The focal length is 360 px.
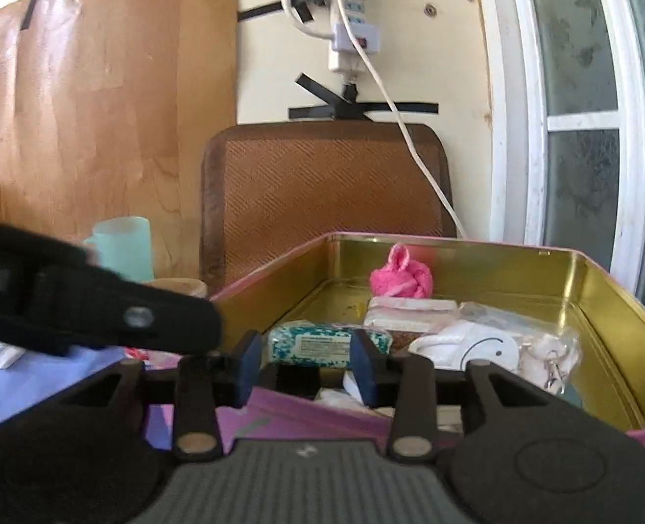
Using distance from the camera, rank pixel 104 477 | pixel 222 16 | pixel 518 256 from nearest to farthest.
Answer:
pixel 104 477 < pixel 518 256 < pixel 222 16

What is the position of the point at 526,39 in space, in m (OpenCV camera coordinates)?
(0.333, -0.351, 0.439)

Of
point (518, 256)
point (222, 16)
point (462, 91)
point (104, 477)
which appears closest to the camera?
point (104, 477)

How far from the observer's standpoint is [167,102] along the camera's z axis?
464 millimetres

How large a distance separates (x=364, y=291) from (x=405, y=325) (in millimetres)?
146

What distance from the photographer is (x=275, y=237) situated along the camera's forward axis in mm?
499

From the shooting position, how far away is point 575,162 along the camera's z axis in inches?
16.15

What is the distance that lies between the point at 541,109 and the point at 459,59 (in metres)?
0.158

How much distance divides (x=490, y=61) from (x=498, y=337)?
1.665ft

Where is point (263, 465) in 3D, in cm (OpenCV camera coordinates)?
(-0.9, 3.3, 5.2)

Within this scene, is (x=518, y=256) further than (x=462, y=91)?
No

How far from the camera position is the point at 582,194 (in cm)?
40.4

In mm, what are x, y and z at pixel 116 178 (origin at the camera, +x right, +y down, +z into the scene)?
(-313, -128, 485)

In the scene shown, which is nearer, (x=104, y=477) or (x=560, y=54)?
(x=104, y=477)

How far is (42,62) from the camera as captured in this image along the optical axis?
409 millimetres

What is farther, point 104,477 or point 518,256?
point 518,256

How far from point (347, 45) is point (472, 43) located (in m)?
0.251

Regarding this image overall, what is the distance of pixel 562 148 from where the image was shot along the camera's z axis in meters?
0.434

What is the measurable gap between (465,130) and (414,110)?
9.4cm

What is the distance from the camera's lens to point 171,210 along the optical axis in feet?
1.671

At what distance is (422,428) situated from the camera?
0.064 m

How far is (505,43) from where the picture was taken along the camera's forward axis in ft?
1.514

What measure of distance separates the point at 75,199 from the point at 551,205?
29.52 inches
